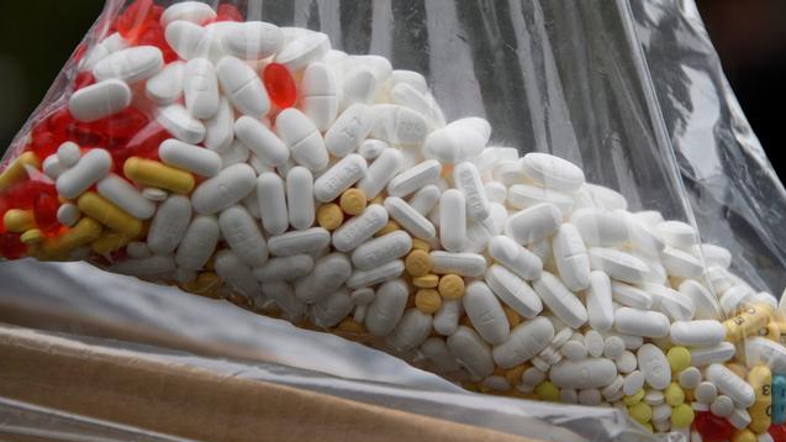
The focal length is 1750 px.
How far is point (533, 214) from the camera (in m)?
0.471
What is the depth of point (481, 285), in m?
0.467
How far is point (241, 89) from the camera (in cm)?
45.7
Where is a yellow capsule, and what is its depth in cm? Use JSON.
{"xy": [158, 175], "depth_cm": 44.9}
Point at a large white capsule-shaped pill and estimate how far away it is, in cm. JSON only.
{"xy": [130, 64], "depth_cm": 46.0}
